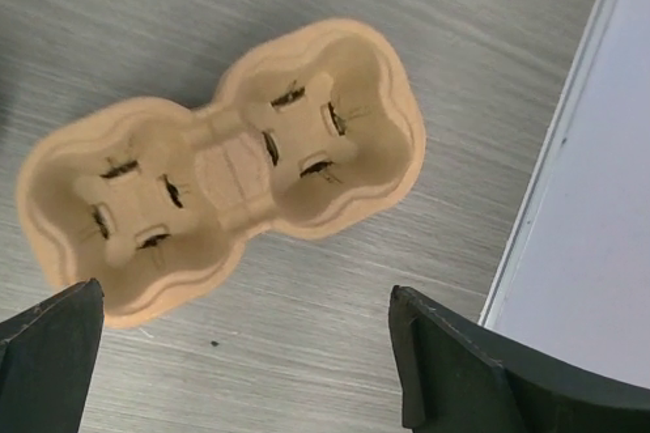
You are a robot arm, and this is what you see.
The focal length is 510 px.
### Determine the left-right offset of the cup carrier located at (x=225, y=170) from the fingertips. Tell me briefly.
Around 12 millimeters left.

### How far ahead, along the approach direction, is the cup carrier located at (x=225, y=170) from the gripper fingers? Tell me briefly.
The cup carrier located at (x=225, y=170): 110 millimeters.

